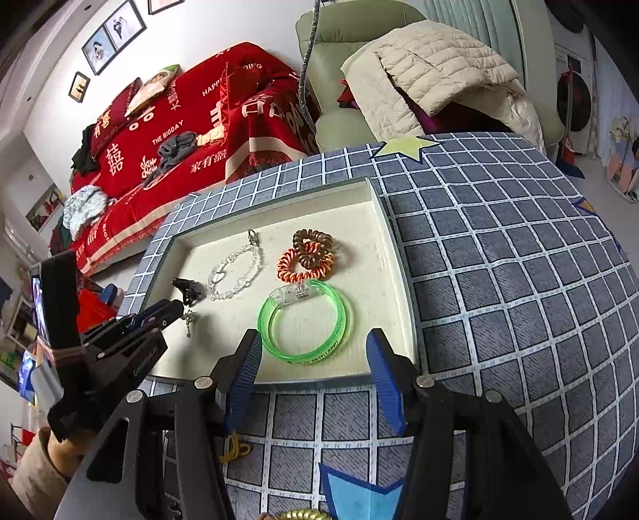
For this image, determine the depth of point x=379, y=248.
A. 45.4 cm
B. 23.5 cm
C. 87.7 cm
B
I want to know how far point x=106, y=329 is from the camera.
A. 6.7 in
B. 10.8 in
A
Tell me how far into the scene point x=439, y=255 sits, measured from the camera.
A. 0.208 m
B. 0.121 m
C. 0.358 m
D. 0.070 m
A
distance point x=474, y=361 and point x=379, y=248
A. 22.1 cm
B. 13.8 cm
B
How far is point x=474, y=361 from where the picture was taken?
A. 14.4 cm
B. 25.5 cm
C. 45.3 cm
A
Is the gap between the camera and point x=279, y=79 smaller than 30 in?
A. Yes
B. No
B
